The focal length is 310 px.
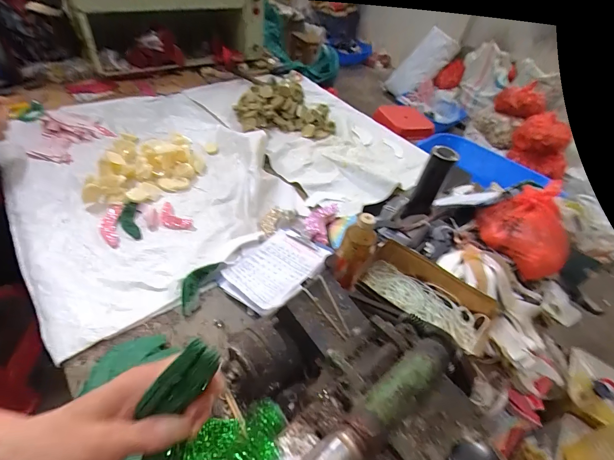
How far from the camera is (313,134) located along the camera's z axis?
115.6 cm

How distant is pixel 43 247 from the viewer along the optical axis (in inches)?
25.78

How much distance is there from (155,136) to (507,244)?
1.017 metres

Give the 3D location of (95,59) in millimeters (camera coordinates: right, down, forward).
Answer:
(-782, -629, 1154)

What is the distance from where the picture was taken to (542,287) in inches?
29.11

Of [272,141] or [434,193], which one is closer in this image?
[434,193]

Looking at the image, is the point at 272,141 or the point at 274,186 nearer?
the point at 274,186

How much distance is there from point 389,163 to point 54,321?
3.289 feet

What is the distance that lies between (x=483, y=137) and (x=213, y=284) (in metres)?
2.464

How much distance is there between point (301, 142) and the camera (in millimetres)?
1131

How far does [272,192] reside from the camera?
844mm

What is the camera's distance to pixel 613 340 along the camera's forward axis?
1.513 meters

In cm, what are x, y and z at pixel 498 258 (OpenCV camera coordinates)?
(43.8, 6.5, 71.7)

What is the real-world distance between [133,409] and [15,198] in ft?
2.771

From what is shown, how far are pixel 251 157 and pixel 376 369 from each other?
0.683 meters

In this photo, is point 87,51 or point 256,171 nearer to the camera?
point 256,171

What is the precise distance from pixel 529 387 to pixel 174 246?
102.1 cm

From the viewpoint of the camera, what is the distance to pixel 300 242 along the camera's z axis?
2.363 ft

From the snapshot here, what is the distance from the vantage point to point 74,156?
0.878 m

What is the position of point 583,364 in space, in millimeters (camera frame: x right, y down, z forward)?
(920, 446, 1041)

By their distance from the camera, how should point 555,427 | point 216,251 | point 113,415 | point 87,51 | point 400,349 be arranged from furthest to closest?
1. point 87,51
2. point 555,427
3. point 216,251
4. point 400,349
5. point 113,415

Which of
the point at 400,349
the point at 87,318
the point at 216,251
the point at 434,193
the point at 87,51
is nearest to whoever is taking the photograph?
the point at 400,349

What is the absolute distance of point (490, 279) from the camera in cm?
62.7
